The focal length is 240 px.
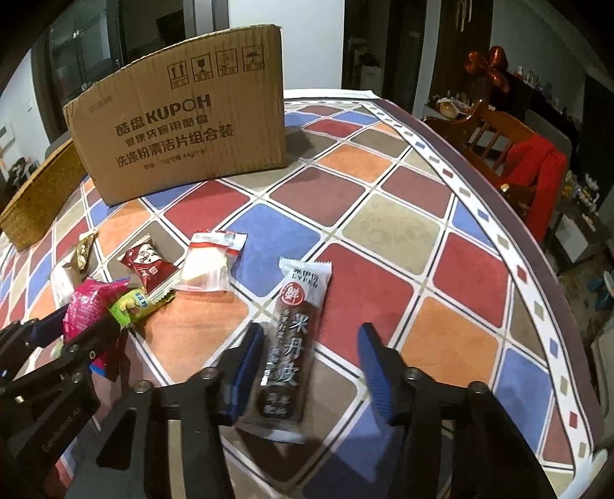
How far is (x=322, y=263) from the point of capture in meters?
0.155

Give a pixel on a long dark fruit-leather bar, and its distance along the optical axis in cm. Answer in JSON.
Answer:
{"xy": [290, 346], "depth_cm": 11.0}

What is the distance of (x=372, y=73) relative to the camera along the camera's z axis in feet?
7.878

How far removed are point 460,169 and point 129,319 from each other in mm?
375

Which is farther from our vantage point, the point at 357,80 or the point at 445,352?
the point at 357,80

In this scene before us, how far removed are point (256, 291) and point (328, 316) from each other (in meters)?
0.048

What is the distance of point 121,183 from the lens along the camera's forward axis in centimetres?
19.0

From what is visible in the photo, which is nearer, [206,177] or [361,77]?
[206,177]

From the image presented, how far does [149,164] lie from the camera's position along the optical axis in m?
0.186

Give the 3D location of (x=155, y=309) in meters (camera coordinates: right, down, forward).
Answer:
(-0.105, 0.030, 0.133)

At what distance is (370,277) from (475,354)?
0.089 m

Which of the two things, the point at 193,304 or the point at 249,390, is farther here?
the point at 193,304

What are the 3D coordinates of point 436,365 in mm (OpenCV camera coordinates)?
(73, 59, 115)

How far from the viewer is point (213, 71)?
0.131m

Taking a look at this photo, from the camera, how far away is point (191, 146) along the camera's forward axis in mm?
186

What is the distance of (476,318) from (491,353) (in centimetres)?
2.8

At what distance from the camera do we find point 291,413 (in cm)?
9.3

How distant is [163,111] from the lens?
147 millimetres
